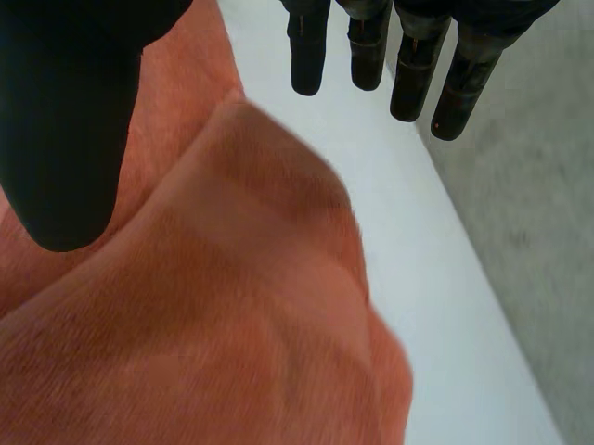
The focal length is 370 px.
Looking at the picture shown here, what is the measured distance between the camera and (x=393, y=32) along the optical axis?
0.741 metres

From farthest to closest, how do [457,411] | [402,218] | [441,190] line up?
[441,190] → [402,218] → [457,411]

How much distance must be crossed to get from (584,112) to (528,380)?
1.353 ft

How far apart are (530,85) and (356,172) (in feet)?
1.158

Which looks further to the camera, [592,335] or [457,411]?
[592,335]

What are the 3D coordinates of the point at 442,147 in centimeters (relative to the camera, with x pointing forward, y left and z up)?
(67.8, -27.6, 13.3)

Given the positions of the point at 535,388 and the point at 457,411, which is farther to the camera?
the point at 535,388

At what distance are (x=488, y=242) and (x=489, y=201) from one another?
0.229ft

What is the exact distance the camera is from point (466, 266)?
22.75 inches

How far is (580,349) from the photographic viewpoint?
535 mm

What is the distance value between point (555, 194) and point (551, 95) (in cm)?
15.3

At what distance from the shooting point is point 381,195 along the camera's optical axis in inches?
19.09

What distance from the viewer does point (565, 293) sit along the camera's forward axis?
1.795 feet

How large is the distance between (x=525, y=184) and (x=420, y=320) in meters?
0.328

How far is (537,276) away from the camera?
57.2 centimetres

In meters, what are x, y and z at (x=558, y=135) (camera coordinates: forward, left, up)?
(0.556, -0.406, 0.129)

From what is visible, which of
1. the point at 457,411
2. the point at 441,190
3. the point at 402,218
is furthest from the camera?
the point at 441,190

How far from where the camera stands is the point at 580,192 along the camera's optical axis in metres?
0.537

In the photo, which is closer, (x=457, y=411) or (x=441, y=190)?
(x=457, y=411)

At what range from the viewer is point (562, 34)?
1.815 feet

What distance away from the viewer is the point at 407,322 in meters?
0.405

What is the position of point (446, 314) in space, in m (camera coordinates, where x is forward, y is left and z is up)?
(0.470, -0.198, -0.123)

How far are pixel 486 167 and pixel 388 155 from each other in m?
0.199
